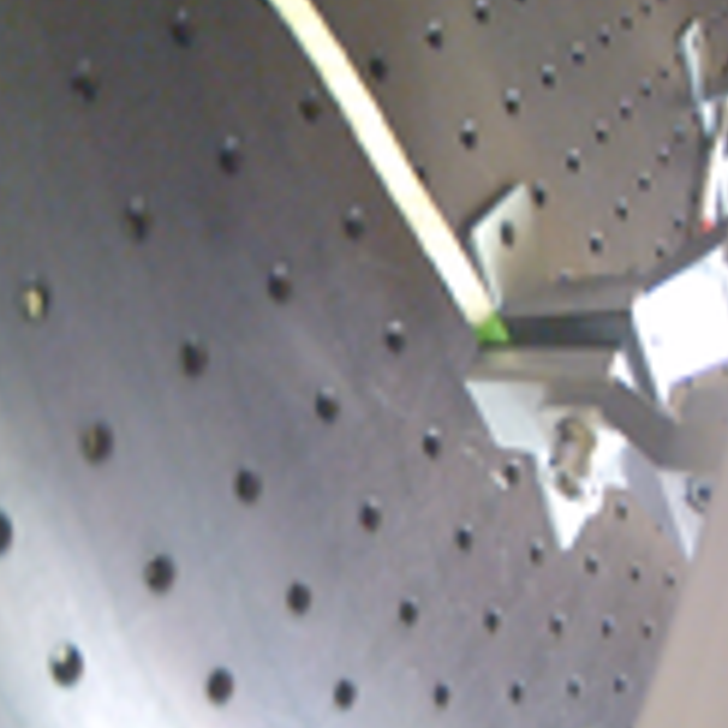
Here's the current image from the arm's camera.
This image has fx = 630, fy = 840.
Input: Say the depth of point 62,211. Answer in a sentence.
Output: The estimated depth of point 62,211 from the camera is 11 centimetres.
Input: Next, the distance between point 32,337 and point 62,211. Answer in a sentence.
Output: Point 62,211 lies at a distance from point 32,337 of about 2 centimetres.
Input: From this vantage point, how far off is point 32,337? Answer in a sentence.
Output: The depth at point 32,337 is 11 centimetres.
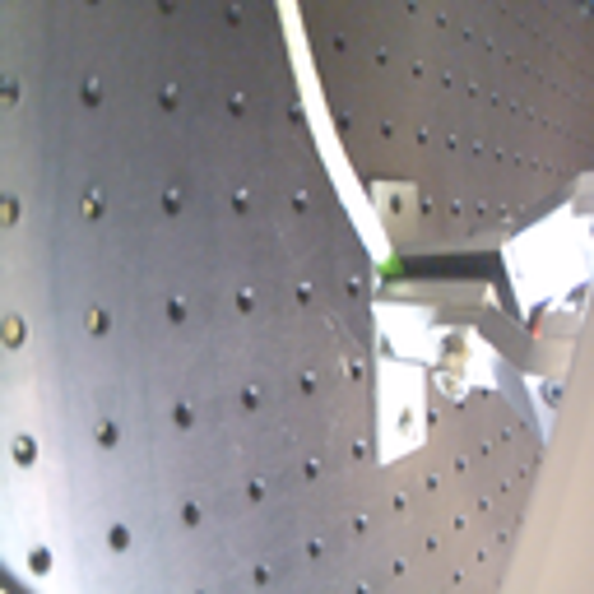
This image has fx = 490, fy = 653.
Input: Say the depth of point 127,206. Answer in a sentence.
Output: The estimated depth of point 127,206 from the camera is 14 centimetres.
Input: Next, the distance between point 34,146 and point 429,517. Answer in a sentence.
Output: Point 429,517 lies at a distance from point 34,146 of about 20 centimetres.
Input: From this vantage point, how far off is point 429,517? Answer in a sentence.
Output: The depth at point 429,517 is 22 centimetres.
